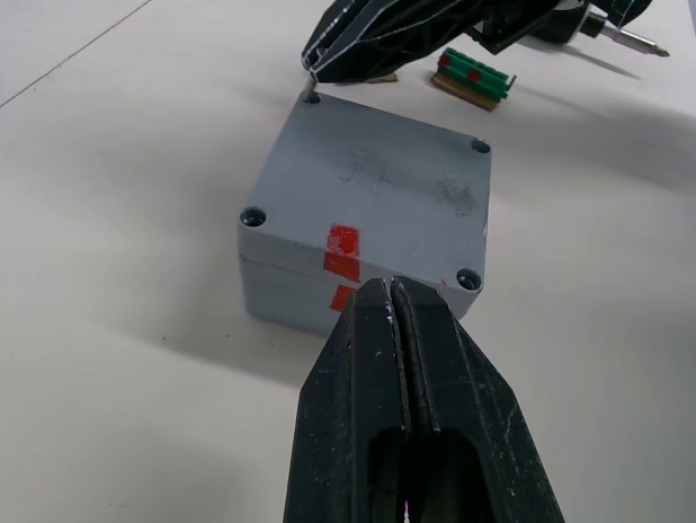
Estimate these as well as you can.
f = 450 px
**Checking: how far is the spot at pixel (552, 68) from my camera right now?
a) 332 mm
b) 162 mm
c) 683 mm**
a

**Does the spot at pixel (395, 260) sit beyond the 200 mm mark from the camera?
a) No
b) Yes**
a

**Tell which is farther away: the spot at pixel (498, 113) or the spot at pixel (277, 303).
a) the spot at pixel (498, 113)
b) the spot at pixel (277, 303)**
a

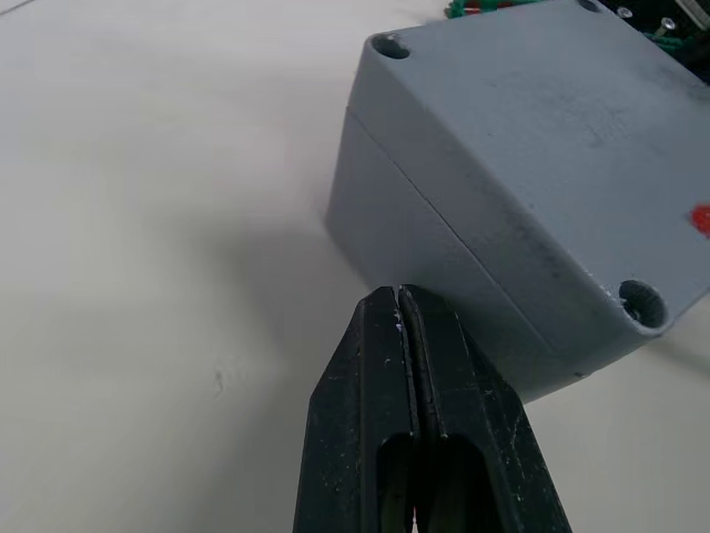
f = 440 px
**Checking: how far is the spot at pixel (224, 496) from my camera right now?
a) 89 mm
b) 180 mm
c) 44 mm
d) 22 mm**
a

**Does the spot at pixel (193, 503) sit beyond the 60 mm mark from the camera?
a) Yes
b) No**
a

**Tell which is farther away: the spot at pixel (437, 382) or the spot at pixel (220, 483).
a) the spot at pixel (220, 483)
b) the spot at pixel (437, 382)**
a

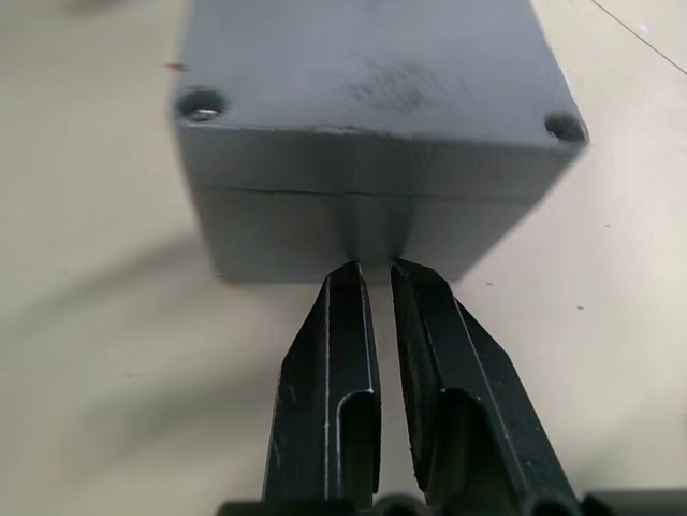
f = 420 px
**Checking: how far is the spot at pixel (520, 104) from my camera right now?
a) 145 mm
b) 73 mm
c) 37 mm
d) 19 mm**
b

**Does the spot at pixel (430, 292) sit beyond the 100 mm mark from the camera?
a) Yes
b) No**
b

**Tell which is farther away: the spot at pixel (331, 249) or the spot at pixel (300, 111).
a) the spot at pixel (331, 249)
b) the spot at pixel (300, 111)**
a

